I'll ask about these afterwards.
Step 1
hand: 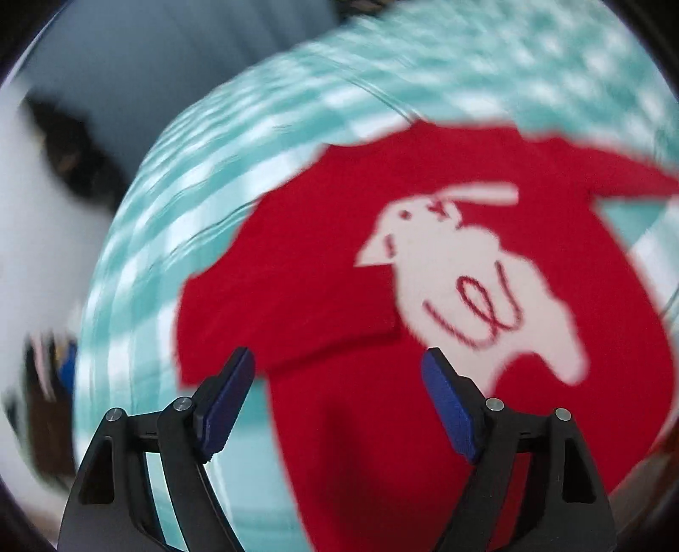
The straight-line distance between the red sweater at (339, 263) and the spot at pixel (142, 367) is 30.9 centimeters.
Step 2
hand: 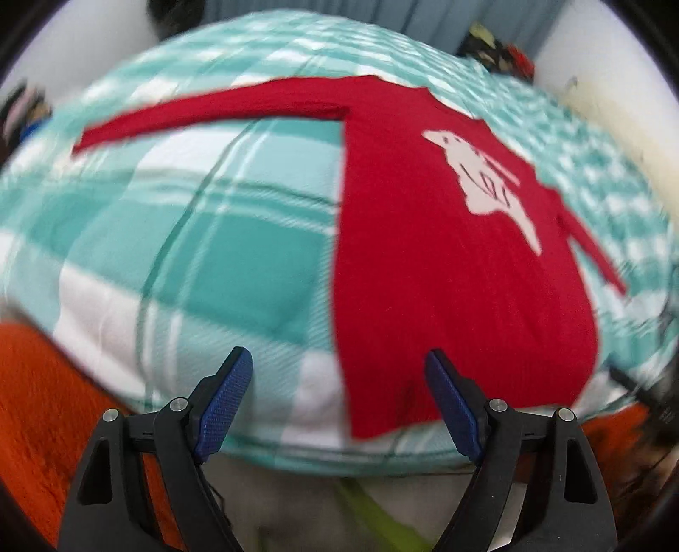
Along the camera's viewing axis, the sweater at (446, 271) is 16.9 centimeters out.
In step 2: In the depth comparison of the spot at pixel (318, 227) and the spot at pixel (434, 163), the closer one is the spot at pixel (318, 227).
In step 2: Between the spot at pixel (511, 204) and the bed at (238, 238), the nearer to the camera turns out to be the bed at (238, 238).
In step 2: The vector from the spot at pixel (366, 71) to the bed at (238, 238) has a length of 43.7 centimeters.
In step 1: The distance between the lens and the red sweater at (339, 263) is 23.7 centimeters.
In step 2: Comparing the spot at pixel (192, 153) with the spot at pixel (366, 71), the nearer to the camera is the spot at pixel (192, 153).
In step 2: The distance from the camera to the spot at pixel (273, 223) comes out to 15.3 centimeters.
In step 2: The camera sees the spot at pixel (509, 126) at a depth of 51.6 centimeters.
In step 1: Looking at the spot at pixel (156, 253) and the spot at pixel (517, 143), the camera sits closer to the spot at pixel (517, 143).
